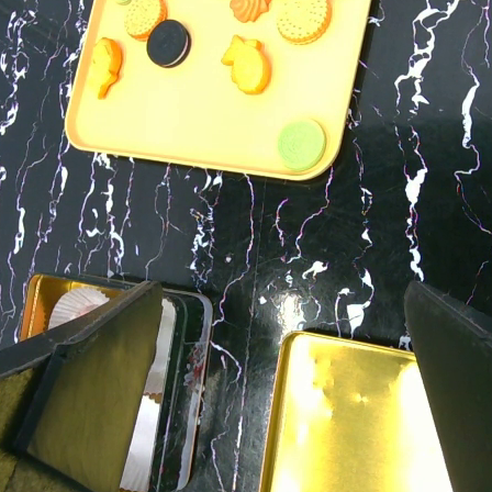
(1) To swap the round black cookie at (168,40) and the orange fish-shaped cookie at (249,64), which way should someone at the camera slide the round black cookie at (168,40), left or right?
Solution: right
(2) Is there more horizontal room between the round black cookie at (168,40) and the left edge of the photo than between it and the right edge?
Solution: no
